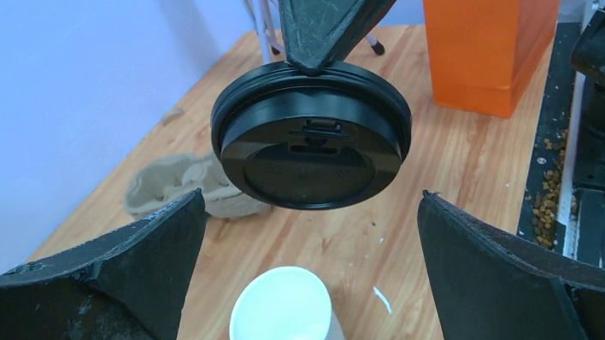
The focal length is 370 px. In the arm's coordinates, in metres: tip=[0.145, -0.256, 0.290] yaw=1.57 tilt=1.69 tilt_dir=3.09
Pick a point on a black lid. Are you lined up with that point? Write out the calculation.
Black lid: pixel (312, 140)
Where the gripper would land, going straight down: below the image
Error right in the image: about 0.006 m
Error up in the image: about 0.015 m
Image right, in the arm's axes = (cos(yaw), sin(yaw)) = (cos(1.57), sin(1.57)) = (0.001, 1.000)
Image up, in the arm's axes = (-sin(yaw), cos(yaw)) = (-1.000, 0.001)
Move = error right * image right + error up * image up = 0.006 * (0.001, 1.000) + 0.015 * (-1.000, 0.001) = (-0.015, 0.006) m
Target = tip + move = (0.145, -0.256) + (-0.015, 0.006) = (0.130, -0.250) m
Length of the move = sqrt((-0.015)^2 + 0.006^2) = 0.016 m
Lined up (within 0.02 m)? 0.016 < 0.02, so yes
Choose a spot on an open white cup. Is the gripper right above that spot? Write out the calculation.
Open white cup: pixel (282, 323)
Where the gripper would land, going straight down: below the image
Error right in the image: about -0.113 m
Error up in the image: about 0.054 m
Image right, in the arm's axes = (cos(yaw), sin(yaw)) = (cos(1.57), sin(1.57)) = (0.001, 1.000)
Image up, in the arm's axes = (-sin(yaw), cos(yaw)) = (-1.000, 0.001)
Move = error right * image right + error up * image up = -0.113 * (0.001, 1.000) + 0.054 * (-1.000, 0.001) = (-0.054, -0.113) m
Target = tip + move = (0.145, -0.256) + (-0.054, -0.113) = (0.091, -0.369) m
Length of the move = sqrt((-0.054)^2 + (-0.113)^2) = 0.125 m
Lined up (within 0.02 m)? 0.125 >= 0.02, so no
